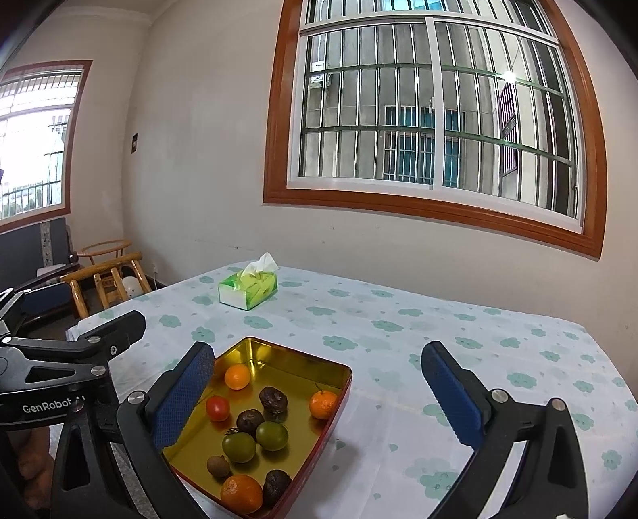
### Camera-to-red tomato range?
9.5 inches

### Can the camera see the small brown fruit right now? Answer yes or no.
yes

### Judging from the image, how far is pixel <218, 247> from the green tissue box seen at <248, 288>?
36.3 inches

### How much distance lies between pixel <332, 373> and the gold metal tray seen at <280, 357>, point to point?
3.3 inches

